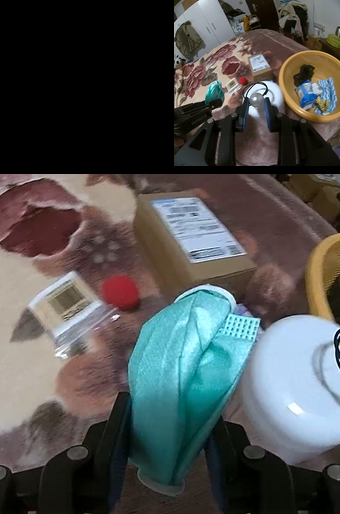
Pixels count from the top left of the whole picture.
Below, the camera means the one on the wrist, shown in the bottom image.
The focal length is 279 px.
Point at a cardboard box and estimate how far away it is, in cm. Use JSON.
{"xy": [194, 239], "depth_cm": 31.2}
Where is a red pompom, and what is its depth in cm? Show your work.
Pixel: (120, 293)
Opposite edges: (117, 275), (123, 311)
Span in pixels = sqrt((123 - 117)^2 + (311 - 275)^2) = 36 px
True span ≈ 4.2 cm
Distance from the camera = focal length * true span / span in pixels = 279 * 4.2 / 36 = 32.5 cm
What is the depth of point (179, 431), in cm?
8.7
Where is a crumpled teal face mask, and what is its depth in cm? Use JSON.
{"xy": [185, 369], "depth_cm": 9.1}
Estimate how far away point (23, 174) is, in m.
0.47
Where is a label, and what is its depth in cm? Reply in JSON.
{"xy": [68, 311], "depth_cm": 30.0}
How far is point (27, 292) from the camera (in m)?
0.33
